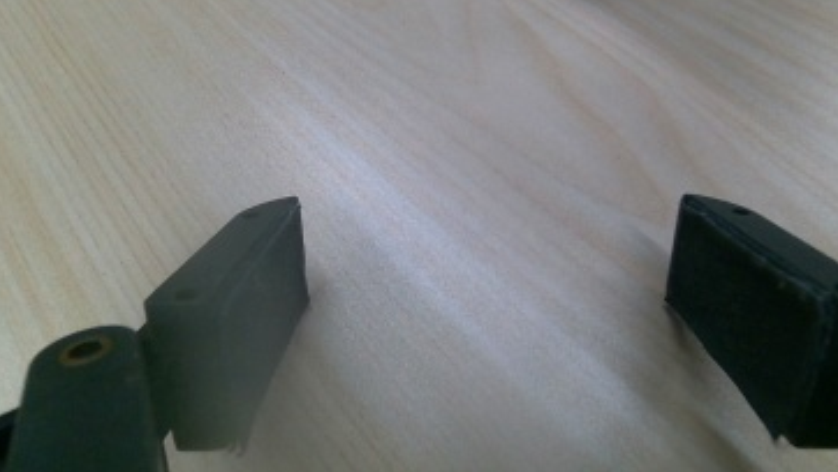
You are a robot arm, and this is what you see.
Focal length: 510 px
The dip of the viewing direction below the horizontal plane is 67 degrees.
